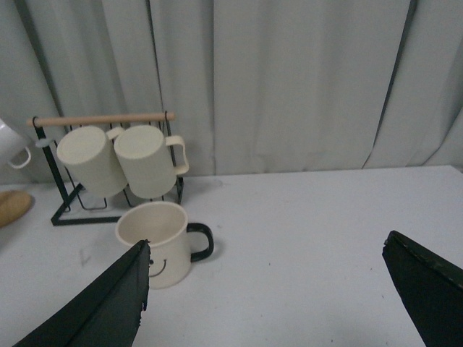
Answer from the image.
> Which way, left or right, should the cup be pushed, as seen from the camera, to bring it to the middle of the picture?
Right
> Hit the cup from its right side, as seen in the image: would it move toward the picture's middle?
No
